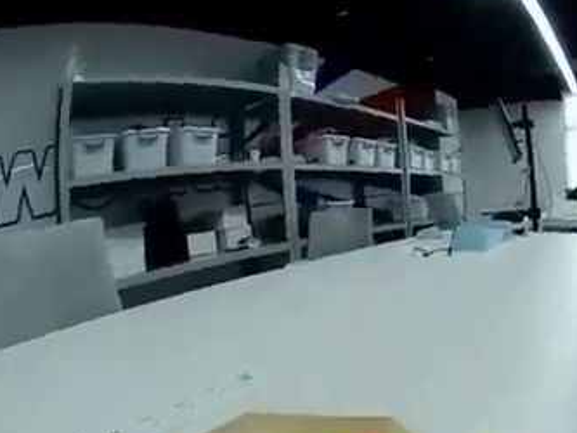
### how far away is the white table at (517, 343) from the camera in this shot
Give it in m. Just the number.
0.343

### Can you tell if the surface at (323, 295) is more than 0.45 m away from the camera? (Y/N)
Y

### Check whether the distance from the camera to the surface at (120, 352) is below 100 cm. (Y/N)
Y

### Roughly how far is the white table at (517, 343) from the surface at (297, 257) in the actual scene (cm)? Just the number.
211.4

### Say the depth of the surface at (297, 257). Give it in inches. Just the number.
96.2

